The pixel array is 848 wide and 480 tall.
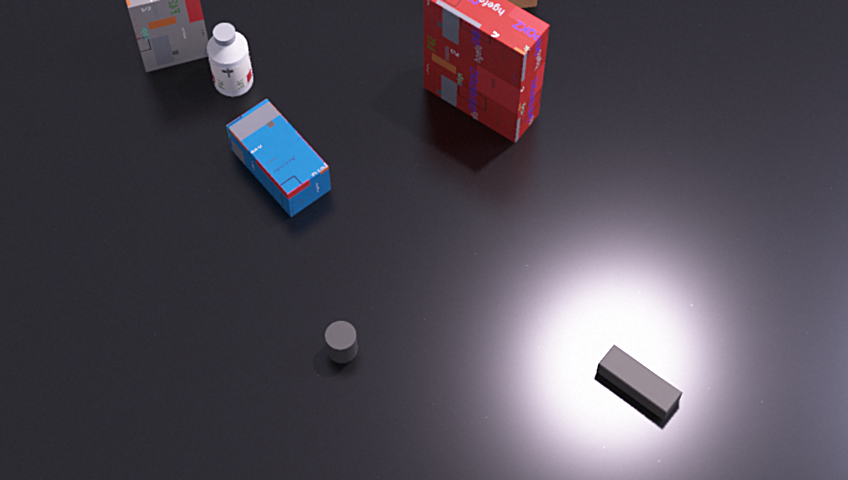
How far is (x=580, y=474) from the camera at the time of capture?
76.71 inches

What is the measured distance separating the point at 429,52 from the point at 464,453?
1.823 ft

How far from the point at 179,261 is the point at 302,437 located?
0.306m

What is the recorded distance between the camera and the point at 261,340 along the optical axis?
2.034 metres

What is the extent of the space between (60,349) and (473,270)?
55.5 centimetres

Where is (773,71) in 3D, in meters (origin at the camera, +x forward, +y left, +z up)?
(2.228, -0.503, 0.243)

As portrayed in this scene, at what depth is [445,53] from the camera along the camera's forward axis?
6.897 ft

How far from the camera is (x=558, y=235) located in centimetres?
210.5

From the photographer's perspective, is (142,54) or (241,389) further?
(142,54)

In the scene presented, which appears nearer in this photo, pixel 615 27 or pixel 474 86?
pixel 474 86

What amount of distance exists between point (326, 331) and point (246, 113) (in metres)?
0.340

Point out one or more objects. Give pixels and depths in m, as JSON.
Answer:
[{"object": "box", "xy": [279, 157], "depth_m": 2.088}]

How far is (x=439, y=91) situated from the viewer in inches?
86.44

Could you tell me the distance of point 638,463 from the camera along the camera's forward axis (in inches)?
76.97

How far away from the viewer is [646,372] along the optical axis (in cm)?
198.2

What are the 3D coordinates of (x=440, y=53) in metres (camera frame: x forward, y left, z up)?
(2.111, -0.023, 0.254)

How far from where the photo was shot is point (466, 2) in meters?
2.018
